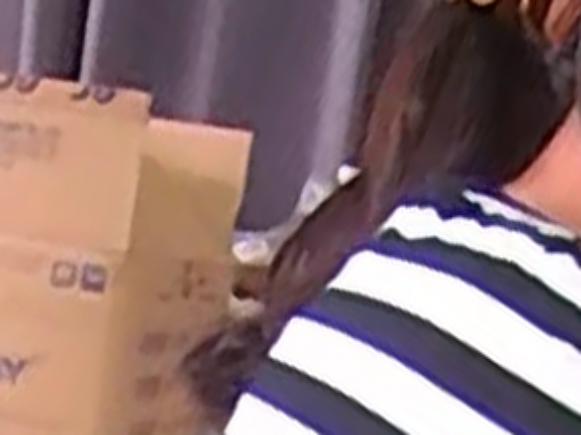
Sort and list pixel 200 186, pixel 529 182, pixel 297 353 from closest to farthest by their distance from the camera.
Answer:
1. pixel 297 353
2. pixel 529 182
3. pixel 200 186

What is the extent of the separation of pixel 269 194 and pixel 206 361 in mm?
1515

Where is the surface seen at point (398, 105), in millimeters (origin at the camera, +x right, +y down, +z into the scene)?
(51, -53, 769)

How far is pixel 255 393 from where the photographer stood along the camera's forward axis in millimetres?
651

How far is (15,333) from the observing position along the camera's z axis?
1.487 meters

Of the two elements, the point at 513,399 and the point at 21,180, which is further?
the point at 21,180

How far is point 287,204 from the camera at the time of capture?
2268 millimetres

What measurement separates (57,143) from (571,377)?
3.368 ft

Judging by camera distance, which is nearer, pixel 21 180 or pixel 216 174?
pixel 21 180

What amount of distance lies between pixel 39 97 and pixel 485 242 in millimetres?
951

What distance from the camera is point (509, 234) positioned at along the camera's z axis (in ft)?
2.001

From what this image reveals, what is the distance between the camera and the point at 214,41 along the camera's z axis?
2.472 meters

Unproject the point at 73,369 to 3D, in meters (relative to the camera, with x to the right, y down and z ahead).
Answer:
(-0.197, 0.139, 1.477)

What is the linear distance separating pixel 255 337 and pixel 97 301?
28.02 inches

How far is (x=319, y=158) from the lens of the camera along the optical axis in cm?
227.6

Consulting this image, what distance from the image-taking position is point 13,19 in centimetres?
240.3

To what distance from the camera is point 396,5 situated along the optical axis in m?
2.356

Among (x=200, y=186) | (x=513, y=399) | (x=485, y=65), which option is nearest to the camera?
(x=513, y=399)

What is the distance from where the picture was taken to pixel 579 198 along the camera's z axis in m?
0.686

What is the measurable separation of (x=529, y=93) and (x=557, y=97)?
0.020 meters

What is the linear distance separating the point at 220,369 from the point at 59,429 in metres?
0.734

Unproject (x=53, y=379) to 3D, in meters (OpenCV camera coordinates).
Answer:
(-0.214, 0.147, 1.473)

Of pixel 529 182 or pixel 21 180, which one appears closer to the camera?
pixel 529 182
